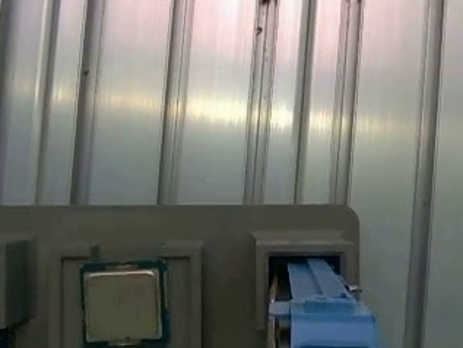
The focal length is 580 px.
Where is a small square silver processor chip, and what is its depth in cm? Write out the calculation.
Location: (123, 309)
Edge pixels: (83, 308), (160, 304)
Span in the image = sqrt((160 - 83)**2 + (308 - 304)**2) = 77 px
True span ~ 3.2 cm
Distance from the camera = focal length * true span / span in the image = 580 * 3.2 / 77 = 24.1 cm
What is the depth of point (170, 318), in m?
0.252
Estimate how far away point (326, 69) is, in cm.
27.5
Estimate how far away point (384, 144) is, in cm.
27.5
